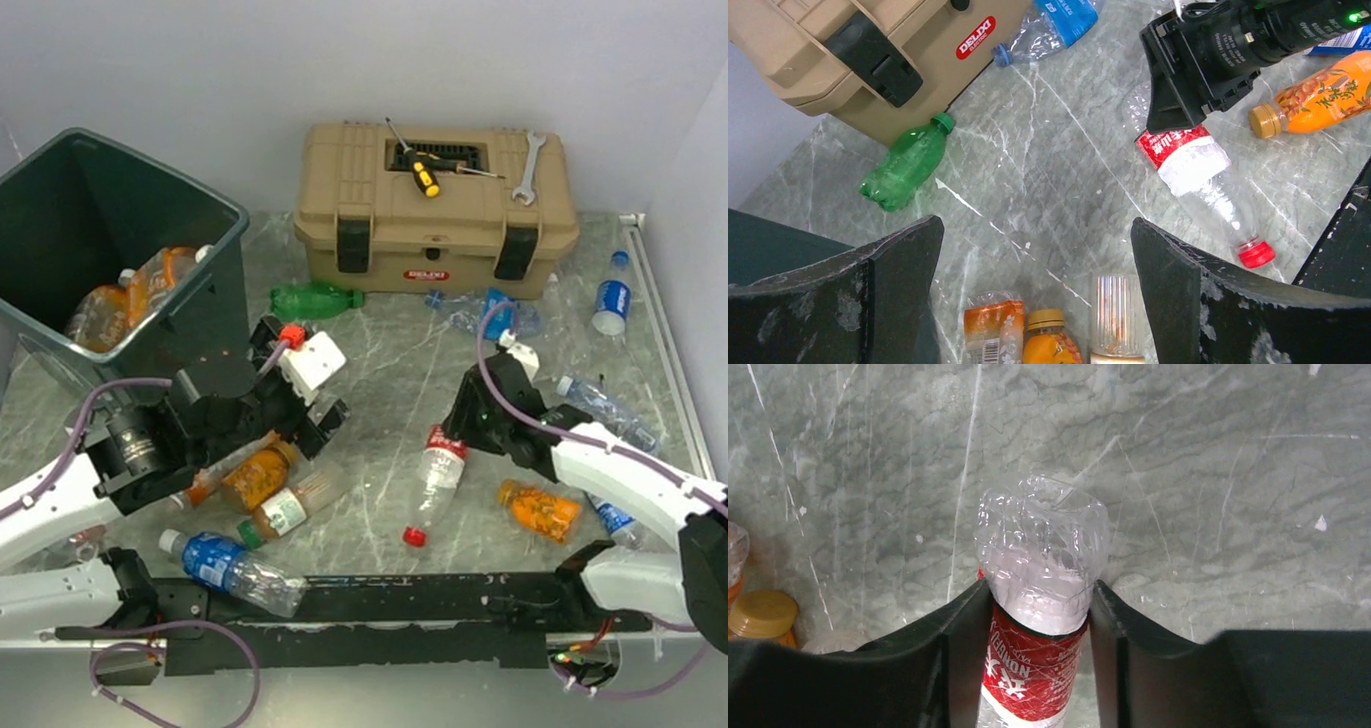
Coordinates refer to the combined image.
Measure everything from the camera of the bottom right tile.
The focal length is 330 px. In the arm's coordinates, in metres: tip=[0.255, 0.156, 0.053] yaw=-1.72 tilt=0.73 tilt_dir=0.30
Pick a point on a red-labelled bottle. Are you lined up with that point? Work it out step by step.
Red-labelled bottle: at (1042, 546)
Going straight down, the gripper lands at: (1042, 585)
Gap right in the image ~ -0.004 m
Gap up in the image ~ 0.017 m
Image right, in the arm's axes = (cos(yaw), sin(yaw)) = (cos(-1.72), sin(-1.72)) = (-0.149, -0.989)
Image up, in the arm's axes = (-sin(yaw), cos(yaw)) = (0.989, -0.149)
Move = gap right * image right + gap up * image up = -0.004 * (-0.149, -0.989) + 0.017 * (0.989, -0.149) = (0.017, 0.001) m
Goal = tip + move = (0.255, 0.156) + (0.017, 0.001) = (0.272, 0.157) m
Length of the move = sqrt(0.017**2 + 0.001**2) = 0.017 m
Lined up (within 0.02 m)? 0.017 < 0.02, so yes
